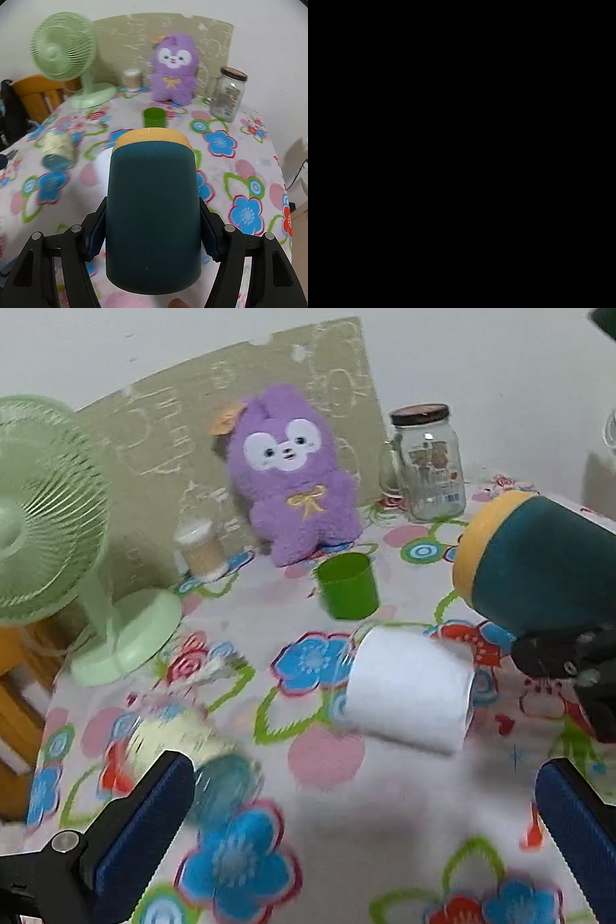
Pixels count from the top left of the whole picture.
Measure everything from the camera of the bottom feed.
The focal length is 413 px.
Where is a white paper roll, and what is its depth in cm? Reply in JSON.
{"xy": [412, 692], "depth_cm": 22.5}
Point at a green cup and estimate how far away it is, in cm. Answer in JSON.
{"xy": [347, 585], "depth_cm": 35.5}
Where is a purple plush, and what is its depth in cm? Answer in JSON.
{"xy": [295, 471], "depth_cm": 44.3}
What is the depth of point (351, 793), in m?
0.243
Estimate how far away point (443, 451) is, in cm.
44.7
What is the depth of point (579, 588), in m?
0.140
